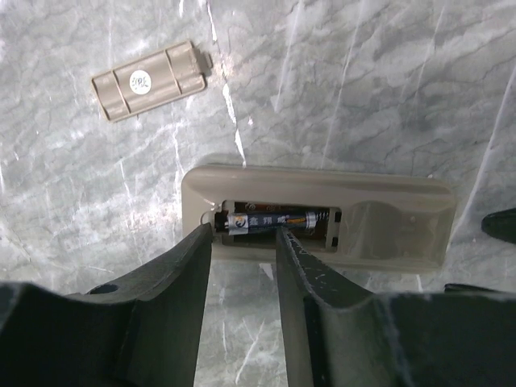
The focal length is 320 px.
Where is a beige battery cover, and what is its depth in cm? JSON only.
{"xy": [169, 74], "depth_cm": 15.5}
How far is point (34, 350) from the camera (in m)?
0.036
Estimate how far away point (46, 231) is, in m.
0.187
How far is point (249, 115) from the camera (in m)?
0.159
